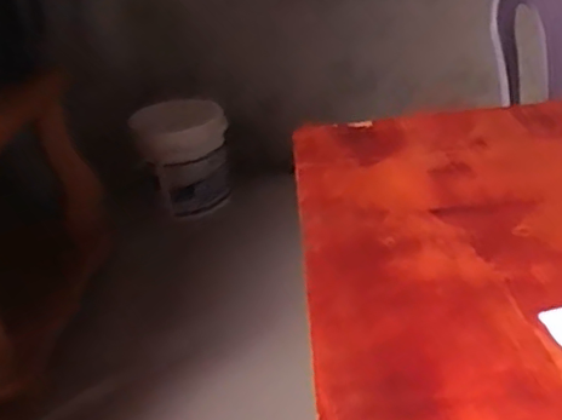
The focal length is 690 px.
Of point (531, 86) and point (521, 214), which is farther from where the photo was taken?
point (531, 86)

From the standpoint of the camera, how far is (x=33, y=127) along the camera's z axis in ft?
4.762

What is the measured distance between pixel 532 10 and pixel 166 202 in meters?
1.021

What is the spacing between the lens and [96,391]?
4.282ft

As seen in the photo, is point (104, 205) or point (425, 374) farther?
point (104, 205)

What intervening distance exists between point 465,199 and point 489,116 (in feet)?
0.847

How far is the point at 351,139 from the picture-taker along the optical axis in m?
0.933

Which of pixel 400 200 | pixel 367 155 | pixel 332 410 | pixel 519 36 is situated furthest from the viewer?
pixel 519 36

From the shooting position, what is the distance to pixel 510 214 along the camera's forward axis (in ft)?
2.318

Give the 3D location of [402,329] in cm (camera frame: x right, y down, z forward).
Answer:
(9.8, 9.7, 56.4)

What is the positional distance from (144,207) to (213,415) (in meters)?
0.749

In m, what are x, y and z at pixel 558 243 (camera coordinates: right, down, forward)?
(0.264, 0.032, 0.665)

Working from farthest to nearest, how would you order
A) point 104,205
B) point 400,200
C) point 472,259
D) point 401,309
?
1. point 104,205
2. point 400,200
3. point 472,259
4. point 401,309

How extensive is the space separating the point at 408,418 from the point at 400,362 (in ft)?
0.173

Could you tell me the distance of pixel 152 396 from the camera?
1.320 metres

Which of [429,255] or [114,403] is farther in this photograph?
[114,403]

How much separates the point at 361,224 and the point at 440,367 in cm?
24.0

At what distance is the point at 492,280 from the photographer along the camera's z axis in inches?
24.26

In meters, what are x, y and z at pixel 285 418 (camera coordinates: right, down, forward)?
(0.008, 0.406, 1.360)

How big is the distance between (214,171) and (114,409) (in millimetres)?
707

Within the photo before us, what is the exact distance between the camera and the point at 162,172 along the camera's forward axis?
178.8 cm

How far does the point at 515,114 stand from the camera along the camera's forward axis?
949 mm

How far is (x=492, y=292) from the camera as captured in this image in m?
0.603
